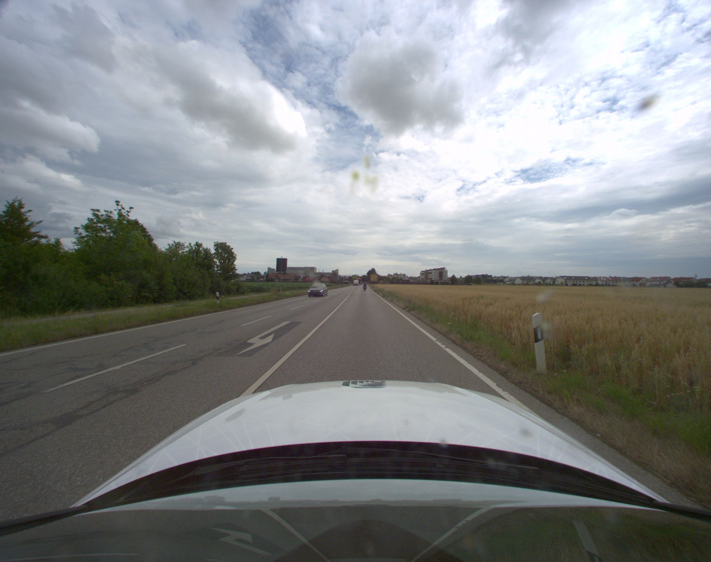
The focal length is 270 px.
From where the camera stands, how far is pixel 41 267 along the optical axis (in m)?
13.4

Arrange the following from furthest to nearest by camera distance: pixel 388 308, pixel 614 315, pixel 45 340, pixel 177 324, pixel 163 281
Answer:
1. pixel 163 281
2. pixel 388 308
3. pixel 177 324
4. pixel 45 340
5. pixel 614 315

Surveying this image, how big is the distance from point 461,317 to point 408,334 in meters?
3.04

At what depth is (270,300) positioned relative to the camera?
23351 mm

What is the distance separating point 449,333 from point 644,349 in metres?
4.11

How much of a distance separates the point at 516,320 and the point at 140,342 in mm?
10509

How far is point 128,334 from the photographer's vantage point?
8447 millimetres

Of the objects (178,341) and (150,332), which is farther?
(150,332)

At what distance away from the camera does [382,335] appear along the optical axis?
25.5ft

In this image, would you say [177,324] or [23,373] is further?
[177,324]

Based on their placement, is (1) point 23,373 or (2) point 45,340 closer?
(1) point 23,373

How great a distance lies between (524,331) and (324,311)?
10030mm

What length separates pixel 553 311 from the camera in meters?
7.11

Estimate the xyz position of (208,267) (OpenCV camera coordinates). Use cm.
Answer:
(-1655, -130, 2892)

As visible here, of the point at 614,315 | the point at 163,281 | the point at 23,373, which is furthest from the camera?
the point at 163,281

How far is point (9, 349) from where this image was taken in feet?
20.9

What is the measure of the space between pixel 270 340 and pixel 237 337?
1202 mm

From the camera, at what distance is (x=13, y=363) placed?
209 inches

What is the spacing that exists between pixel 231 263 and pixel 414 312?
29.2 metres

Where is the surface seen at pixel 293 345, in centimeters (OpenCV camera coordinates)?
(-168, 162, 666)

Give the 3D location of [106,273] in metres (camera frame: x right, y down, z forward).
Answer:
(-17.59, -0.43, 18.45)

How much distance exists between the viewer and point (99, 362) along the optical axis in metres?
5.31

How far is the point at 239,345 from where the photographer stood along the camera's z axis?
6.69 m
